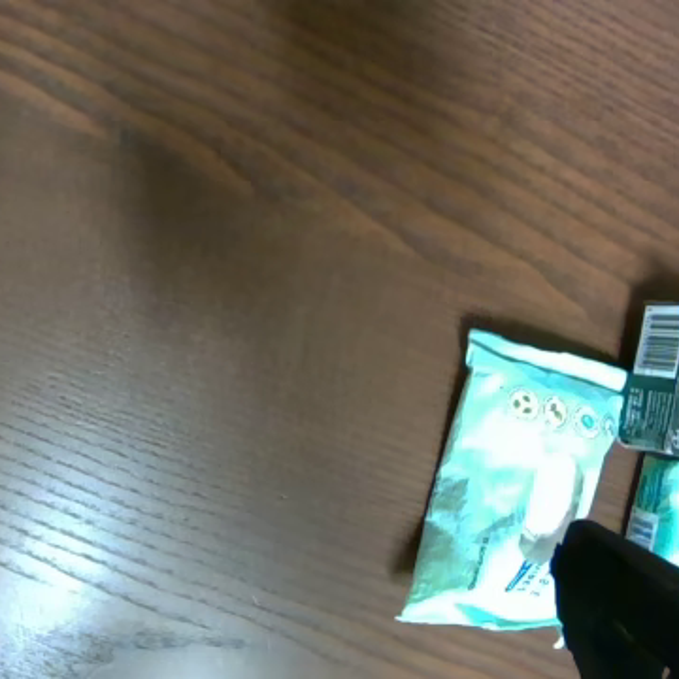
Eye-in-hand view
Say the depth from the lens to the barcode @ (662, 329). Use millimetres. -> 260 millimetres
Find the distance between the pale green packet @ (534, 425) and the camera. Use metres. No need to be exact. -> 0.24 metres
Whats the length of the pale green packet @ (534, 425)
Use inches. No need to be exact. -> 5 inches
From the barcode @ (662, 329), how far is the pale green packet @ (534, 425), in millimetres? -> 75 millimetres
